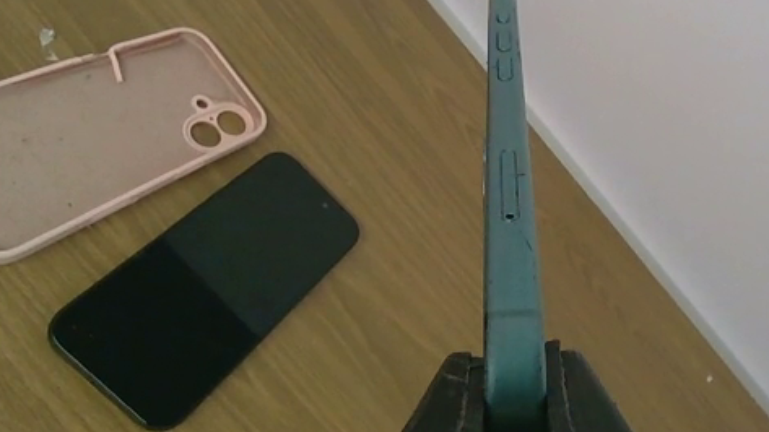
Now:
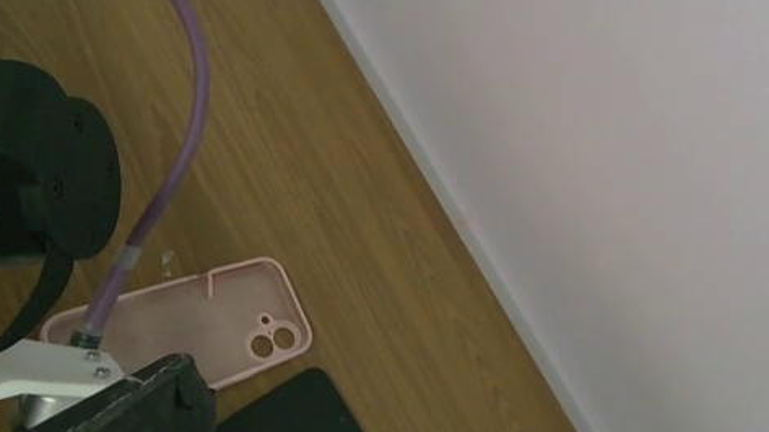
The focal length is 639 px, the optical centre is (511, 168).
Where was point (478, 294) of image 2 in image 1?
[457, 59]
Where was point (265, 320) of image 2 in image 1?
[202, 104]
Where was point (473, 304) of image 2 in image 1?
[453, 70]
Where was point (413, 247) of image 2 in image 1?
[370, 10]
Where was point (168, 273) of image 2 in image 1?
[53, 57]
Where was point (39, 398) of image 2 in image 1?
out of view
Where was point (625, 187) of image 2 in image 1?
out of view
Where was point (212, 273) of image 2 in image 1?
[114, 51]
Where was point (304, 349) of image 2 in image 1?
[259, 133]
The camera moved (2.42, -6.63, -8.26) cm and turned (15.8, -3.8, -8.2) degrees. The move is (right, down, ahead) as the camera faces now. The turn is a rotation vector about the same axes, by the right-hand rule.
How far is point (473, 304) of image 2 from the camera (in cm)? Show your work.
In image 1: (453, 70)
Lens distortion: small
Corrected for the turn = (453, 70) rotated by (-15.8, 3.8, 8.2) degrees = (498, 243)
Disparity in y = 243 − 304 = -61 px
Pixels from centre = 243 − 168 = 75 px
Depth = (focal length × move down − pixels from centre × move ahead) ÷ disparity = (639 × (-6.63) − 75 × (-8.26)) ÷ (-61) = (-4236.57 − (-619.5)) ÷ (-61) = -3617.07 ÷ (-61) = 59.3 cm
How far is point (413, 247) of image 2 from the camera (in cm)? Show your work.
In image 1: (370, 10)
Lens distortion: small
Corrected for the turn = (370, 10) rotated by (-15.8, 3.8, 8.2) degrees = (428, 175)
Disparity in y = 175 − 247 = -72 px
Pixels from centre = 175 − 168 = 7 px
Depth = (focal length × move down − pixels from centre × move ahead) ÷ disparity = (639 × (-6.63) − 7 × (-8.26)) ÷ (-72) = (-4236.57 − (-57.82)) ÷ (-72) = -4178.75 ÷ (-72) = 58.0 cm
